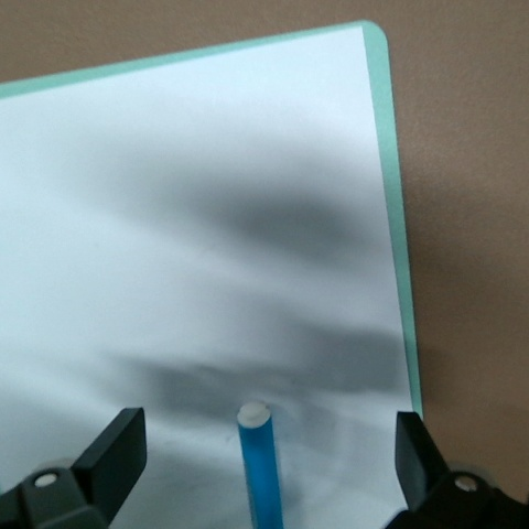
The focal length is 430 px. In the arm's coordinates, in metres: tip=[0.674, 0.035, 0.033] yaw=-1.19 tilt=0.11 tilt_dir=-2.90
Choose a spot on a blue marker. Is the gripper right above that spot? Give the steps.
Blue marker: at (259, 463)
Spot straight below the gripper: (279, 380)
Gap right in the picture ≈ -0.008 m
Gap up in the picture ≈ -0.033 m
Picture right, in the arm's axes = (cos(yaw), sin(yaw)) = (cos(-1.19), sin(-1.19)) = (0.372, -0.928)
Picture up, in the arm's axes = (-sin(yaw), cos(yaw)) = (0.928, 0.372)
Move = gap right × picture right + gap up × picture up = -0.008 × (0.372, -0.928) + (-0.033) × (0.928, 0.372) = (-0.034, -0.005) m
Target = tip + move = (0.674, 0.035) + (-0.034, -0.005) = (0.640, 0.030) m
Distance to move = √((-0.034)² + (-0.005)²) = 0.034 m
Lined up (within 0.02 m)? 0.034 ≥ 0.02, so no
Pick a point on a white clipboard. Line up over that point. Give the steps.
White clipboard: at (168, 222)
Spot straight below the gripper: (279, 380)
Gap right in the picture ≈ -0.045 m
Gap up in the picture ≈ 0.074 m
Picture right, in the arm's axes = (cos(yaw), sin(yaw)) = (cos(-1.19), sin(-1.19)) = (0.372, -0.928)
Picture up, in the arm's axes = (-sin(yaw), cos(yaw)) = (0.928, 0.372)
Move = gap right × picture right + gap up × picture up = -0.045 × (0.372, -0.928) + 0.074 × (0.928, 0.372) = (0.052, 0.069) m
Target = tip + move = (0.674, 0.035) + (0.052, 0.069) = (0.726, 0.104) m
Distance to move = √(0.052² + 0.069²) = 0.086 m
Lined up already (within 0.02 m)? 0.086 ≥ 0.02, so no
